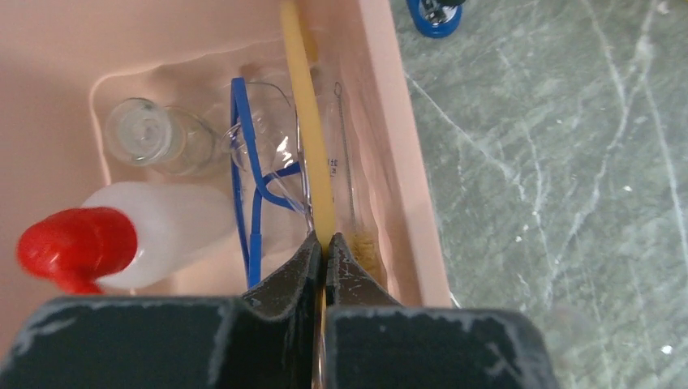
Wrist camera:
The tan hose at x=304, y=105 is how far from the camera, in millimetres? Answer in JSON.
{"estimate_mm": 135}
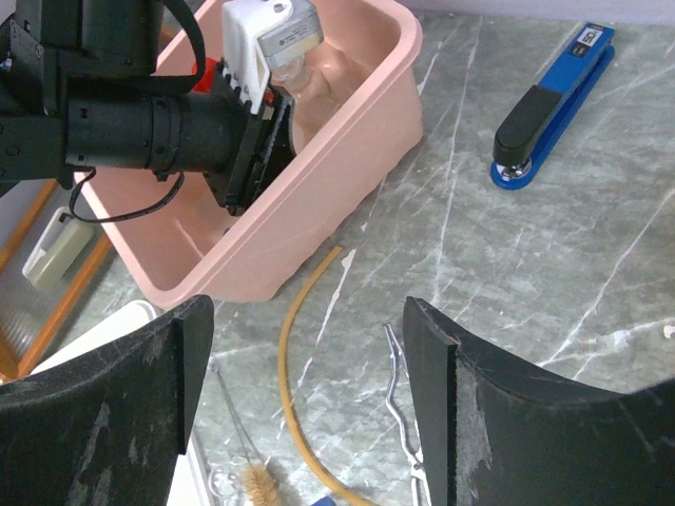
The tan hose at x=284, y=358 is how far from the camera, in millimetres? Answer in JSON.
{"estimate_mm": 448}
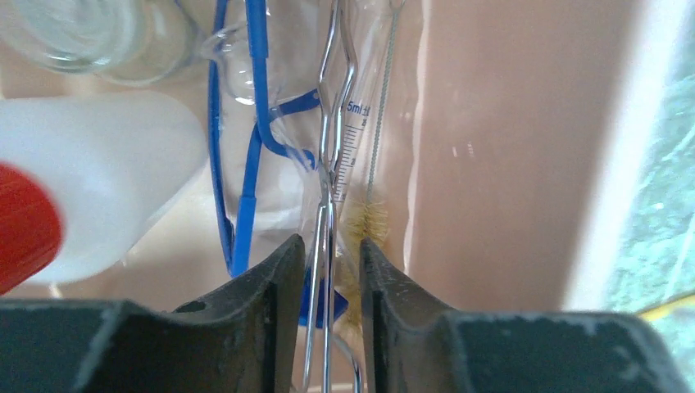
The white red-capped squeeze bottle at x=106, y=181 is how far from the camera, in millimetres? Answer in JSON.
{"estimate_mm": 107}
